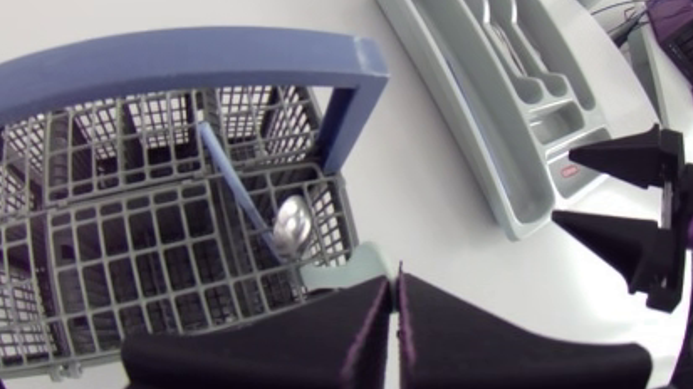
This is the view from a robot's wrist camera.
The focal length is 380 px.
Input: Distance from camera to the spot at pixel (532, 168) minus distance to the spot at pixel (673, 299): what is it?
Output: It's 9.0 in farther away.
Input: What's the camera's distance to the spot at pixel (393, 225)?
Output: Depth: 13.2 in.
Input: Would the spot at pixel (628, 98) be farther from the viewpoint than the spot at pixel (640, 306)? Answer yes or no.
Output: Yes.
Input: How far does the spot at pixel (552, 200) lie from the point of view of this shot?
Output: Maybe 14.5 in.
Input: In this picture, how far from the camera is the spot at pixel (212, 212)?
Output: It's 6.7 in away.
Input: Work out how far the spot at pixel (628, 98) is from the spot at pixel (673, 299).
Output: That's roughly 25.2 in.
